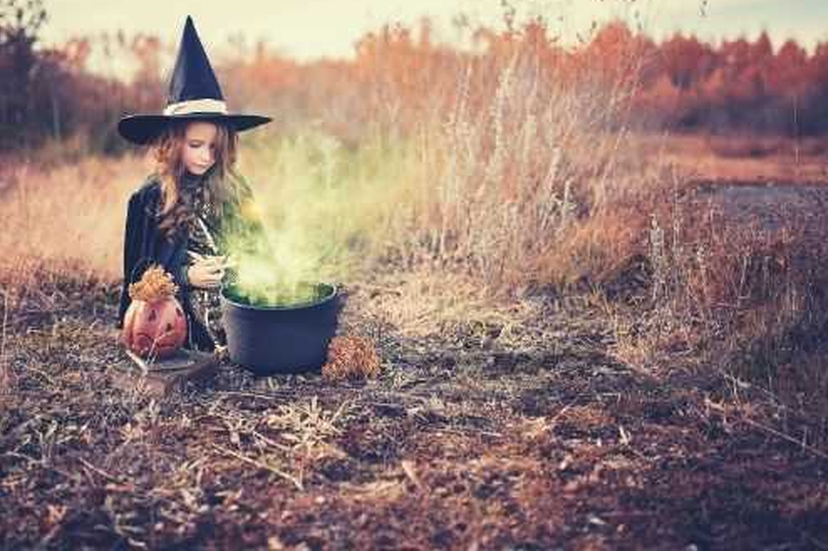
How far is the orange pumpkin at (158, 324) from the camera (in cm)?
270.9
